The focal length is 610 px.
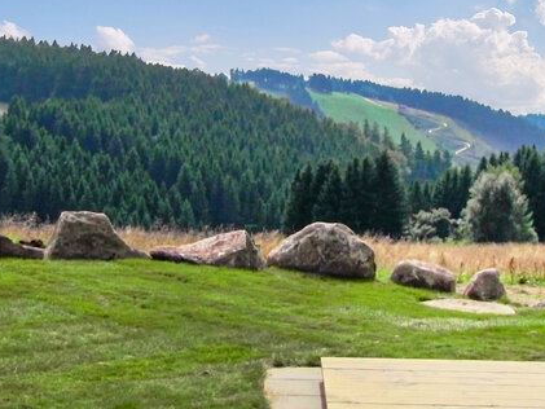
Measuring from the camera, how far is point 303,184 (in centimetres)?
6242

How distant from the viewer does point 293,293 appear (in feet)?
33.1

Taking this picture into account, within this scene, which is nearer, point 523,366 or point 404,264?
point 523,366

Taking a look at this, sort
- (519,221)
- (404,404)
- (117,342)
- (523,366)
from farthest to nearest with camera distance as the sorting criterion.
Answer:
(519,221), (117,342), (523,366), (404,404)

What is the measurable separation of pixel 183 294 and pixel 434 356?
3.96 metres

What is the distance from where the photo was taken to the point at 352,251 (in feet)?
40.5

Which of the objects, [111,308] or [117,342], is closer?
[117,342]

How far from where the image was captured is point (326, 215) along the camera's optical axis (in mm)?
59322

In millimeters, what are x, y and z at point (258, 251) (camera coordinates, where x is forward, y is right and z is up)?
(12119, -278, -929)

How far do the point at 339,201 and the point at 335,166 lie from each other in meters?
3.70

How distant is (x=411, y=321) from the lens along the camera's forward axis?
853 centimetres

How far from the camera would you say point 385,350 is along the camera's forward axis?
661 centimetres

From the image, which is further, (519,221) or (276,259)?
(519,221)

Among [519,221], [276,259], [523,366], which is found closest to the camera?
[523,366]

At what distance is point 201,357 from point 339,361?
1.64 meters

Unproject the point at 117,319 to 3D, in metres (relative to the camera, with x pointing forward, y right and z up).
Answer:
(7.39, -1.85, -1.36)

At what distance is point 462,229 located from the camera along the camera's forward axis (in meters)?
49.2

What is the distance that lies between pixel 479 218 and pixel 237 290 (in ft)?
134

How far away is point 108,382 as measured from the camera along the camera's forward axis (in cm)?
534

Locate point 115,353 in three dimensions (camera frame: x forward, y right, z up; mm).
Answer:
(6158, -1551, -1481)

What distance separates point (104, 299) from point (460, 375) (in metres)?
5.08

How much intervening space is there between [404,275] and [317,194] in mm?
48813

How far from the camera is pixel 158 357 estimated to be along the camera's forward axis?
6115 mm
